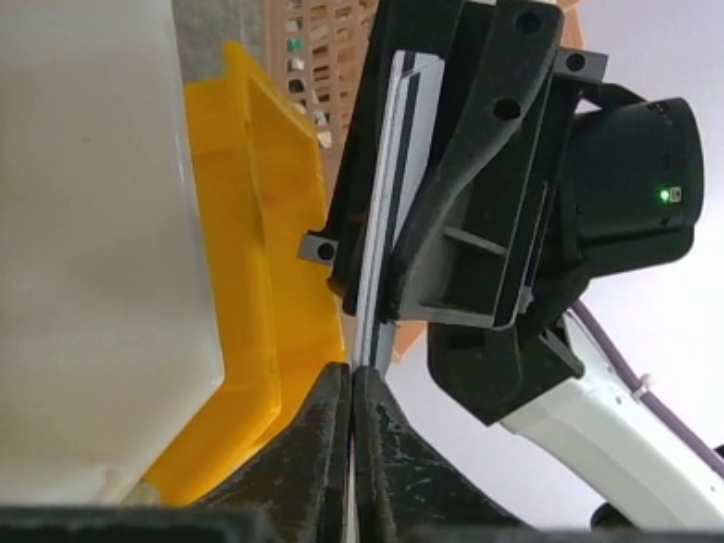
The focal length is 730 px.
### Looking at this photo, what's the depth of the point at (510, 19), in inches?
8.6 inches

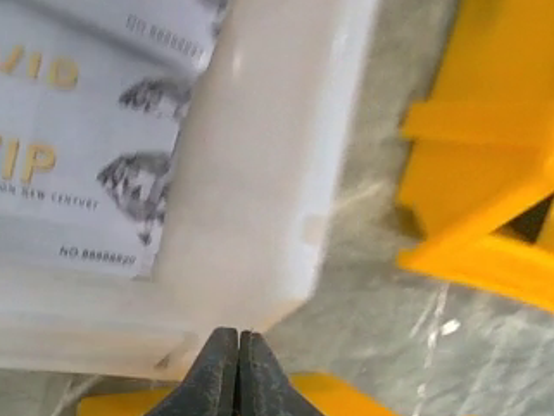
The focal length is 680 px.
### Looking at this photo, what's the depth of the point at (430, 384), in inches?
12.1 inches

